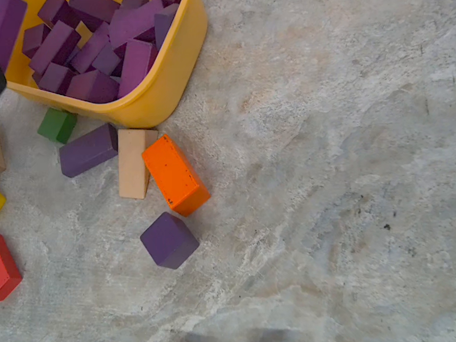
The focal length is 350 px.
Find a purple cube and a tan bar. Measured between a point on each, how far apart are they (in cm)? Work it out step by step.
Purple cube: pixel (169, 239), depth: about 29.8 cm
Tan bar: pixel (132, 163), depth: about 34.7 cm
Offset across the image: about 7.7 cm
Depth offset = 34.7 - 29.8 = 4.9 cm
Distance = sqrt(offset across the image^2 + depth offset^2) = sqrt(7.7^2 + 4.9^2) = 9.1 cm
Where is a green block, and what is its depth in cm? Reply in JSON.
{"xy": [56, 126], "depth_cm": 39.2}
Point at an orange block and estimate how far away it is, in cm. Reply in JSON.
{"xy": [175, 174], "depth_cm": 31.1}
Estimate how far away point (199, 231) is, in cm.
32.3
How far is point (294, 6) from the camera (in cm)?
36.0
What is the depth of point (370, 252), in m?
0.275
